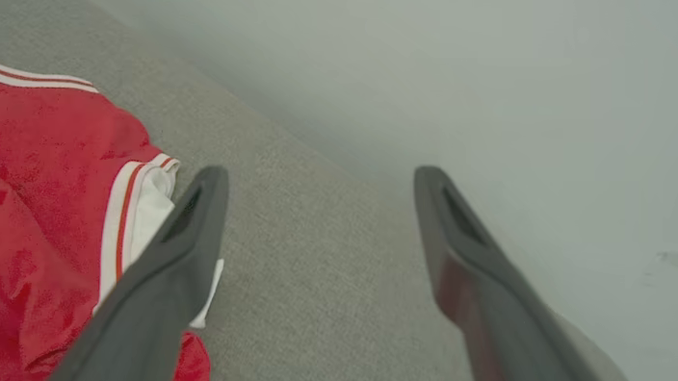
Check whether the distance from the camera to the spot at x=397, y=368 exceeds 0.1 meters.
yes
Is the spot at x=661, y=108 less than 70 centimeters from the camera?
yes
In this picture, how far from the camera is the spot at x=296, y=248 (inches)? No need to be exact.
14 inches
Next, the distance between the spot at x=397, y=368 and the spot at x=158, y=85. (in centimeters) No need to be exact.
30 centimeters
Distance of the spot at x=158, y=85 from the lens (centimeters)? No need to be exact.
39 centimeters
